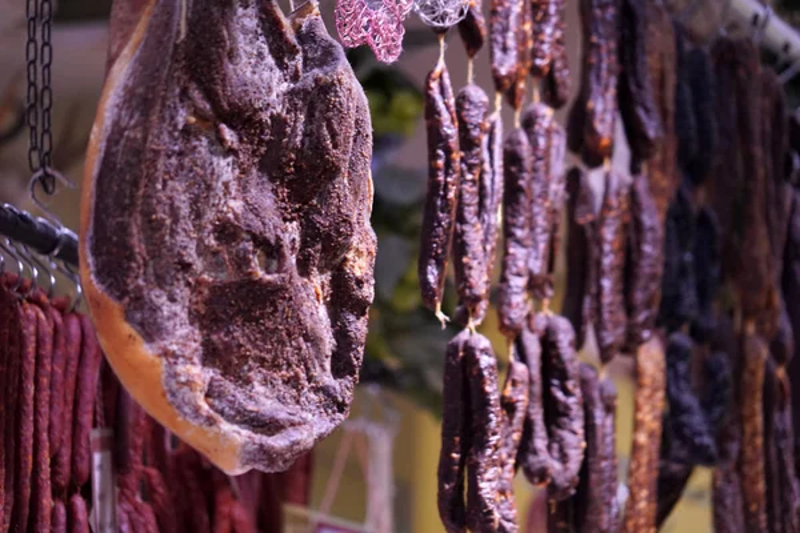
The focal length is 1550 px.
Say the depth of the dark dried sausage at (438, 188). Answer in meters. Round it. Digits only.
1.28

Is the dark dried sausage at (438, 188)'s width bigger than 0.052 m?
No

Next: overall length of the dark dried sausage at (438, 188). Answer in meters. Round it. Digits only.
0.21

